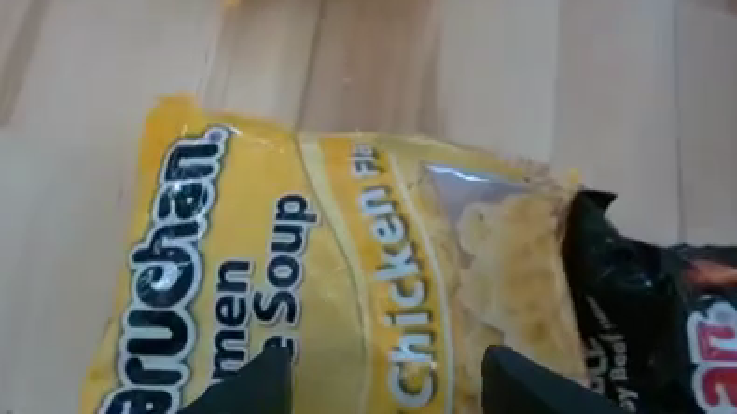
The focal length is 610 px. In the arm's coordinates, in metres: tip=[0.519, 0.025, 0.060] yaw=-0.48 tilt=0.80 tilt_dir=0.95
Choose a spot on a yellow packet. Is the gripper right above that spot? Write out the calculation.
Yellow packet: pixel (344, 332)
Going straight down, the gripper lands at: (385, 376)
Offset right in the picture ≈ -0.009 m
Offset up in the picture ≈ 0.006 m
Picture right, in the arm's axes = (cos(yaw), sin(yaw)) = (cos(-0.48), sin(-0.48)) = (0.887, -0.462)
Picture up, in the arm's axes = (-sin(yaw), cos(yaw)) = (0.462, 0.887)
Move = offset right · picture right + offset up · picture up = -0.009 · (0.887, -0.462) + 0.006 · (0.462, 0.887) = (-0.005, 0.009) m
Target = tip + move = (0.519, 0.025) + (-0.005, 0.009) = (0.514, 0.034) m
Distance to move = √((-0.005)² + 0.009²) = 0.010 m
Lined up (within 0.02 m)? 0.010 < 0.02, so yes
